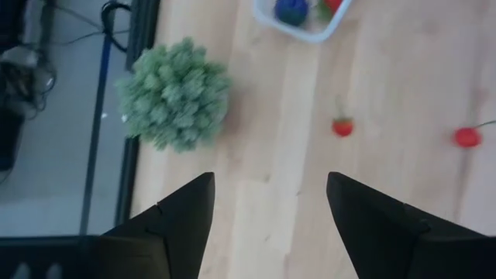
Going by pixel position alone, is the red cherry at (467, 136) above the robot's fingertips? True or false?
True.
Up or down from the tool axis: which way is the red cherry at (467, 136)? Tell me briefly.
It's down in the gripper's frame.
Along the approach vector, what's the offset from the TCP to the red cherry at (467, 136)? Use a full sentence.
Measured along the approach axis, the fingertips are short of the red cherry at (467, 136) by 176 millimetres.
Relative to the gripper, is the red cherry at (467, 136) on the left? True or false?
False
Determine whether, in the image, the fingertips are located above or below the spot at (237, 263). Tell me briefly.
In the image, the fingertips are above the spot at (237, 263).
